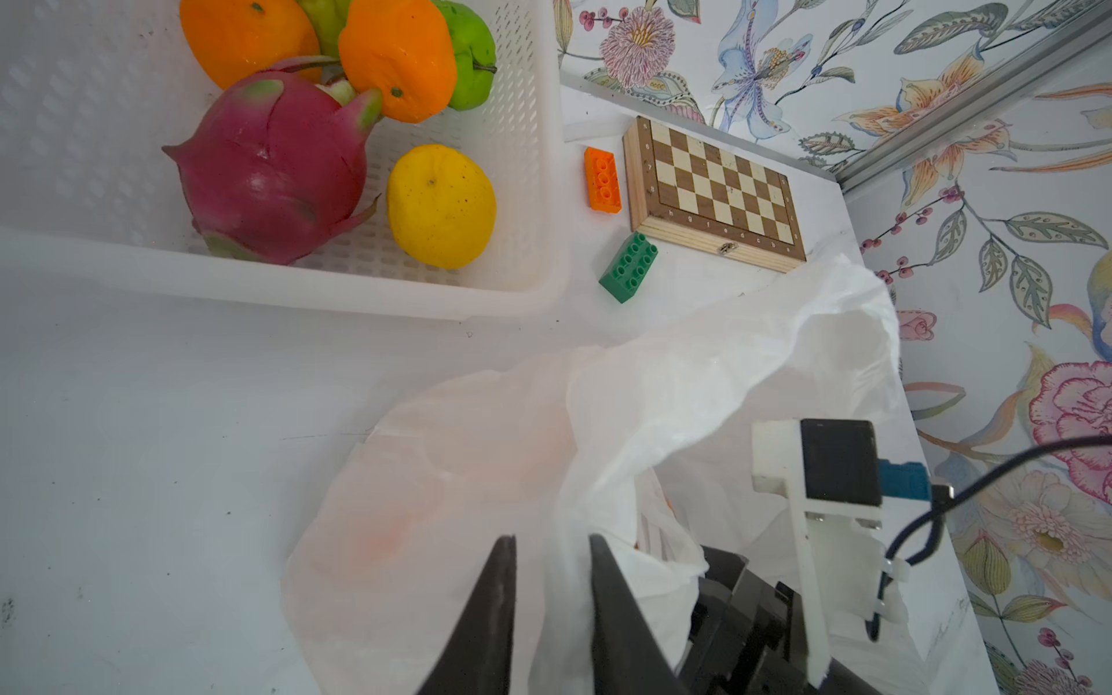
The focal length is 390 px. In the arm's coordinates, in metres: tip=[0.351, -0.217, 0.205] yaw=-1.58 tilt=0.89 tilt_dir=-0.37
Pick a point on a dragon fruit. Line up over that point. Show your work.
Dragon fruit: at (272, 160)
Where the gripper would land: (547, 563)
Gap right in the picture ~ -0.108 m
Gap up in the picture ~ 0.166 m
Picture right, in the arm's axes = (cos(yaw), sin(yaw)) = (cos(-1.58), sin(-1.58)) = (-0.009, -1.000)
Picture up, in the arm's axes = (-sin(yaw), cos(yaw)) = (1.000, -0.009)
Move = gap right * picture right + gap up * picture up = -0.108 * (-0.009, -1.000) + 0.166 * (1.000, -0.009) = (0.167, 0.107) m
New position = tip + move = (0.351, -0.217) + (0.167, 0.107) = (0.518, -0.110) m
Distance to move = sqrt(0.167**2 + 0.107**2) = 0.198 m
Already lined up (within 0.02 m)? 0.198 >= 0.02, so no
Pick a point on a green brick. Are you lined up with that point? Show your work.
Green brick: at (627, 271)
Where the gripper would land: (547, 563)
Gap right in the picture ~ 0.160 m
Gap up in the picture ~ 0.198 m
Picture right, in the arm's axes = (cos(yaw), sin(yaw)) = (cos(-1.58), sin(-1.58)) = (-0.009, -1.000)
Picture up, in the arm's axes = (-sin(yaw), cos(yaw)) = (1.000, -0.009)
Move = gap right * picture right + gap up * picture up = 0.160 * (-0.009, -1.000) + 0.198 * (1.000, -0.009) = (0.197, -0.162) m
New position = tip + move = (0.351, -0.217) + (0.197, -0.162) = (0.548, -0.379) m
Distance to move = sqrt(0.197**2 + (-0.162)**2) = 0.255 m
Lined up (within 0.02 m)? 0.255 >= 0.02, so no
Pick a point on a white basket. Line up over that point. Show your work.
White basket: at (106, 90)
Where the gripper would land: (547, 563)
Gap right in the picture ~ -0.229 m
Gap up in the picture ~ 0.246 m
Picture right, in the arm's axes = (cos(yaw), sin(yaw)) = (cos(-1.58), sin(-1.58)) = (-0.009, -1.000)
Picture up, in the arm's axes = (-sin(yaw), cos(yaw)) = (1.000, -0.009)
Move = gap right * picture right + gap up * picture up = -0.229 * (-0.009, -1.000) + 0.246 * (1.000, -0.009) = (0.248, 0.227) m
New position = tip + move = (0.351, -0.217) + (0.248, 0.227) = (0.599, 0.010) m
Distance to move = sqrt(0.248**2 + 0.227**2) = 0.336 m
Already lined up (within 0.02 m)? 0.336 >= 0.02, so no
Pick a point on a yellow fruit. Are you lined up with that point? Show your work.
Yellow fruit: at (442, 208)
Where the gripper would land: (547, 563)
Gap right in the picture ~ -0.021 m
Gap up in the picture ~ 0.172 m
Picture right, in the arm's axes = (cos(yaw), sin(yaw)) = (cos(-1.58), sin(-1.58)) = (-0.009, -1.000)
Picture up, in the arm's axes = (-sin(yaw), cos(yaw)) = (1.000, -0.009)
Move = gap right * picture right + gap up * picture up = -0.021 * (-0.009, -1.000) + 0.172 * (1.000, -0.009) = (0.172, 0.019) m
New position = tip + move = (0.351, -0.217) + (0.172, 0.019) = (0.523, -0.198) m
Distance to move = sqrt(0.172**2 + 0.019**2) = 0.173 m
Lined up (within 0.02 m)? 0.173 >= 0.02, so no
